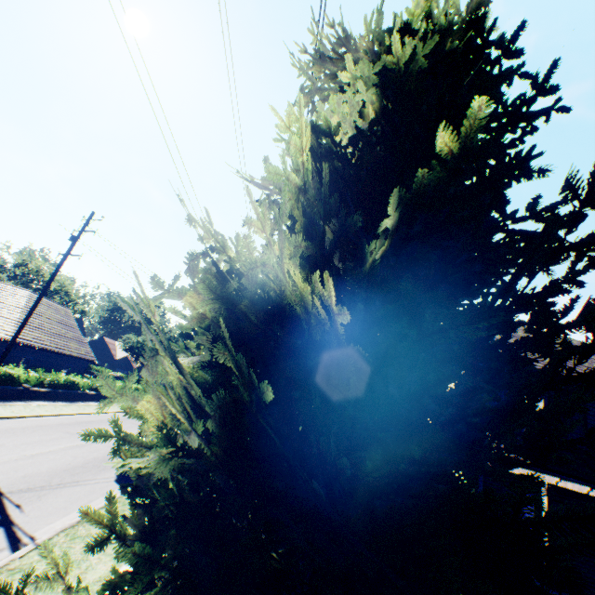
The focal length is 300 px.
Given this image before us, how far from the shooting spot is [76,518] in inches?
326

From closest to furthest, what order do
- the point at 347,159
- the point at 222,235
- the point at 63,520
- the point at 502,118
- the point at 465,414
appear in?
the point at 465,414, the point at 222,235, the point at 347,159, the point at 502,118, the point at 63,520

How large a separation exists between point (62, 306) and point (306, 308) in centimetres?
3952

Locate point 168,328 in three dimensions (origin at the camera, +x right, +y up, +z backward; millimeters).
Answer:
(-26212, -6340, -60562)

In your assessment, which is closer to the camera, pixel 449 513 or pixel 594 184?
pixel 449 513

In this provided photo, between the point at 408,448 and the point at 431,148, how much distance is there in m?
1.93

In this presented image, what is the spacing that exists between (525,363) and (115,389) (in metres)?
2.47

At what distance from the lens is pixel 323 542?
1281 millimetres

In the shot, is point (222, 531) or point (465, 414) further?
point (222, 531)

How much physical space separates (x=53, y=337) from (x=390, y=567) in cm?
3386

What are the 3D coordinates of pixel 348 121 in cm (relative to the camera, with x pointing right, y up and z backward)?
(42, 145, -244)

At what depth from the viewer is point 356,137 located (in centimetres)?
240

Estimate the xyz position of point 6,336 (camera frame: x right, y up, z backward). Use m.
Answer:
(-20.99, -2.78, -21.42)

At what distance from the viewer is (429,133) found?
2023mm

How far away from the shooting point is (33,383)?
21.5 meters

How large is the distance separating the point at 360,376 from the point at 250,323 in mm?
570

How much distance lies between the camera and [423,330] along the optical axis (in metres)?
1.51

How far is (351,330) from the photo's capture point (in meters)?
1.46

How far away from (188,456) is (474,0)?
4025mm

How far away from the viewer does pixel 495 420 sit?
1.50m

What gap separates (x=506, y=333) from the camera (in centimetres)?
185

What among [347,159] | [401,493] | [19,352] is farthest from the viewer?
[19,352]

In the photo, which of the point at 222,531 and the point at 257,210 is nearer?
the point at 257,210
